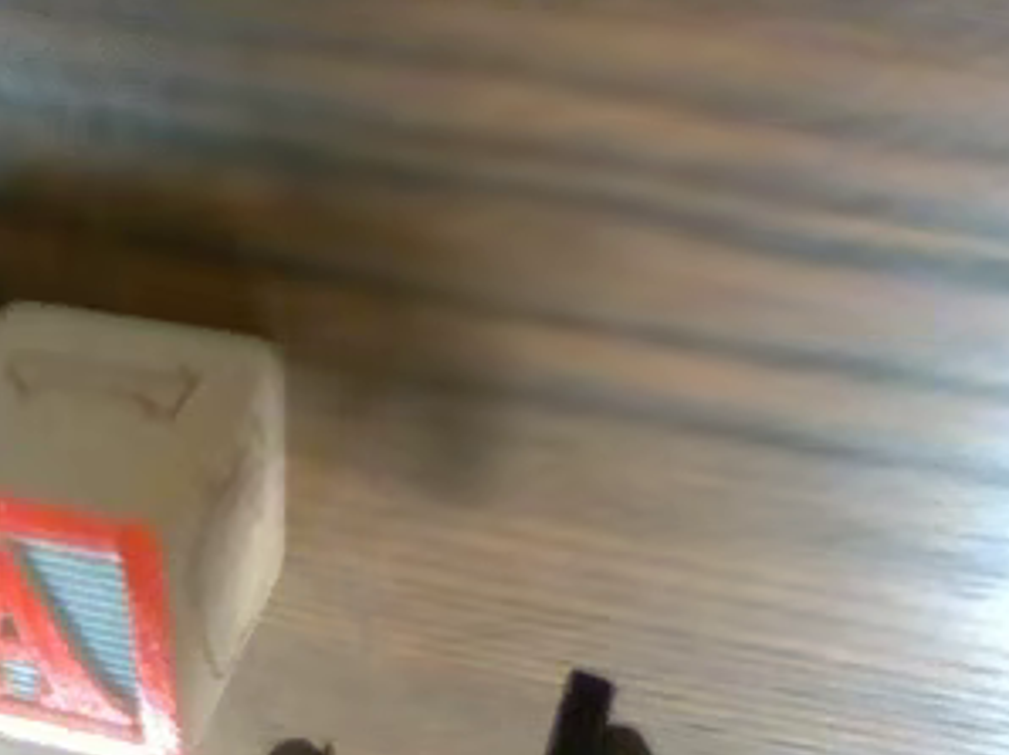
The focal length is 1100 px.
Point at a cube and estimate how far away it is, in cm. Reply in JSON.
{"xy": [66, 499], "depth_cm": 9.2}
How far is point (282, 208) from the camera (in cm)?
10.4
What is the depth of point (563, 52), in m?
0.09
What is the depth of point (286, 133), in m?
0.10
